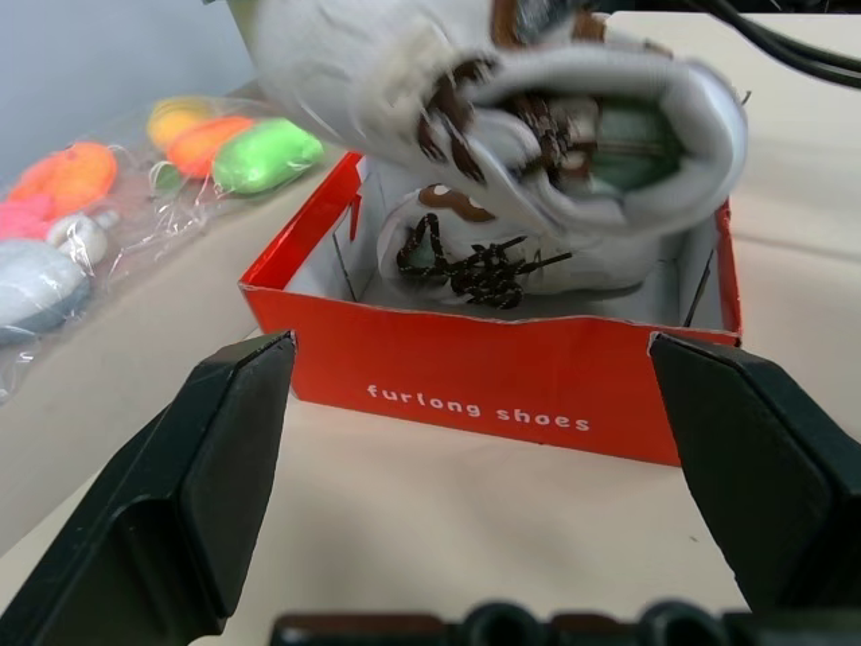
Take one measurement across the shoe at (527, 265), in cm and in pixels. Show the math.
Real size ≈ 12.9 cm
Edge pixels: (382, 229), (618, 289)
Apparent size = √((618 - 382)² + (289 - 229)²) = 244 px
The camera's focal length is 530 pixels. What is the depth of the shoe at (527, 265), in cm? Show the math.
Distance from the camera = focal length · real size / apparent size = 530 · 12.9 / 244 = 28.0 cm
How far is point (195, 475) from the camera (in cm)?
6.1
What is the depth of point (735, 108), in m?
0.113
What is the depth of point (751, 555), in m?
0.072
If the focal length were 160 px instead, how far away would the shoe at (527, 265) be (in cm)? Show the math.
Distance from the camera = focal length · real size / apparent size = 160 · 12.9 / 244 = 8.5 cm
